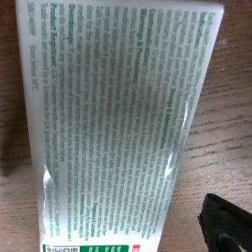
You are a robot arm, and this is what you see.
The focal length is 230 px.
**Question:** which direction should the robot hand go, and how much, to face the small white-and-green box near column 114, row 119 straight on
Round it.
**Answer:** Right 1 cm / up 5 cm.

